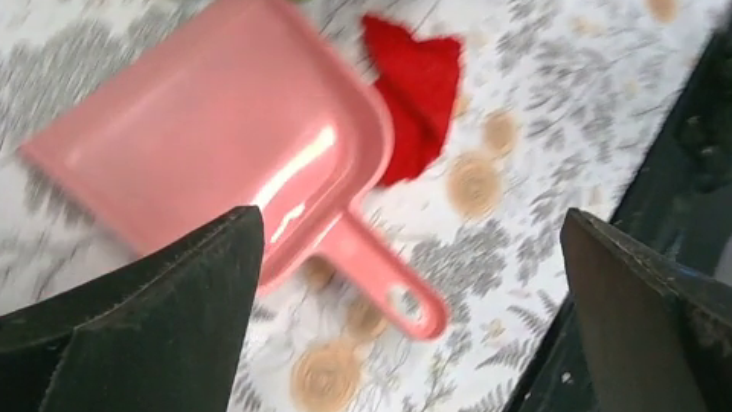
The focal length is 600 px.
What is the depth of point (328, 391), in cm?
32.2
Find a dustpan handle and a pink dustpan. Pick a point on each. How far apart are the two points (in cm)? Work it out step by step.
Dustpan handle: at (349, 244), depth ~ 30.6 cm
Pink dustpan: at (241, 110), depth ~ 31.4 cm
Gap across the image ~ 9.0 cm
Depth gap = 31.4 - 30.6 = 0.8 cm
Straight-line distance = sqrt(gap across the image**2 + depth gap**2) = sqrt(9.0**2 + 0.8**2) = 9.0 cm
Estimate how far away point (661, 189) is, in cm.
48.5
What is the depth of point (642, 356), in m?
0.10
